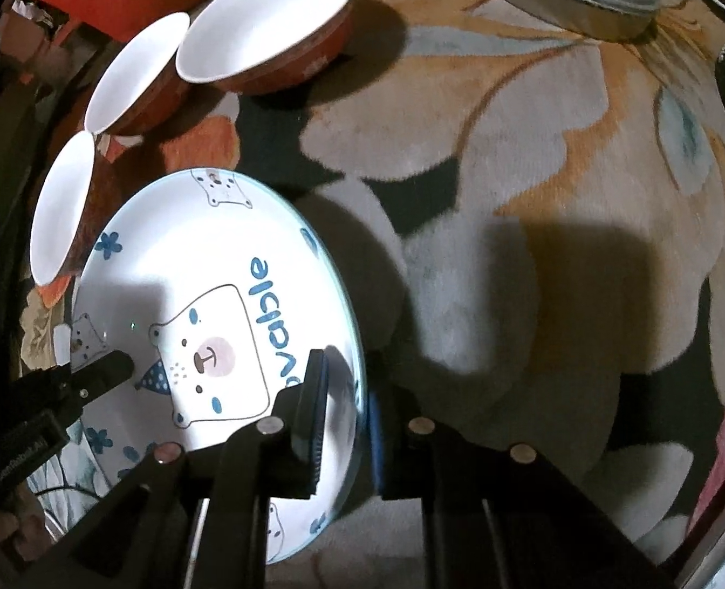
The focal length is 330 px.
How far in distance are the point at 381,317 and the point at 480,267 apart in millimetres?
46

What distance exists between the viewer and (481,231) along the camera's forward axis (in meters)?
0.130

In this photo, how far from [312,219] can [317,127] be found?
5.2 cm

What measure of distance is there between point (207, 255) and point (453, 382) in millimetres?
128

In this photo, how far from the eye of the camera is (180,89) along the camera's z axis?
0.161 m

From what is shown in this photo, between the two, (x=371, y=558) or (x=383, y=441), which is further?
(x=371, y=558)

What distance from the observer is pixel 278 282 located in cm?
14.0

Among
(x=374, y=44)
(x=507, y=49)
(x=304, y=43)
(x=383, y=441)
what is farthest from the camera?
(x=374, y=44)

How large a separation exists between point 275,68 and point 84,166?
0.579 ft

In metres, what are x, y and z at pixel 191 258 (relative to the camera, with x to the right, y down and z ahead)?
(-0.087, -0.018, 0.153)

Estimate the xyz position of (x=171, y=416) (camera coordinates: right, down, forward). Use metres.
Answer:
(-0.107, 0.071, 0.157)

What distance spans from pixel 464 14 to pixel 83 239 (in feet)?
0.878

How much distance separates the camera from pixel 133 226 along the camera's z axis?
0.143 meters

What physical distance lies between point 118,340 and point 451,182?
0.203 m

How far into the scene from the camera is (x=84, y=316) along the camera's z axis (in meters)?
0.147

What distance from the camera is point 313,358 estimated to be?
114mm

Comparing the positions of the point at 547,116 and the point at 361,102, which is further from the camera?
the point at 361,102

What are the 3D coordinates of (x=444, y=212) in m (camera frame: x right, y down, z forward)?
(0.035, -0.035, 0.135)

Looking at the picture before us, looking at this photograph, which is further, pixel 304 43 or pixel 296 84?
pixel 296 84

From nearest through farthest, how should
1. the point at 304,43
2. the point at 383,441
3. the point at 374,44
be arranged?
the point at 383,441 < the point at 304,43 < the point at 374,44

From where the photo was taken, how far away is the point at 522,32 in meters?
0.130

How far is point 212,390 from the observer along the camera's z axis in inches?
6.01

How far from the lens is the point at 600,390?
10.9 centimetres
